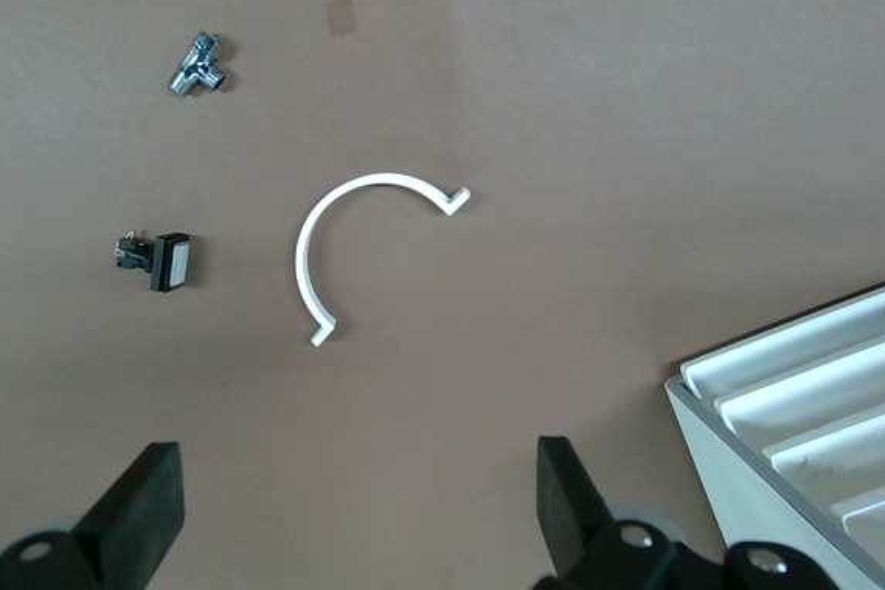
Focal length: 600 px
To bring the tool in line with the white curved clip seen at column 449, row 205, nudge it right.
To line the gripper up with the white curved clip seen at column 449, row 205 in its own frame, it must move 5 centimetres up.
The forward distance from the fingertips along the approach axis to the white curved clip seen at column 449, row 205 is 38 centimetres.
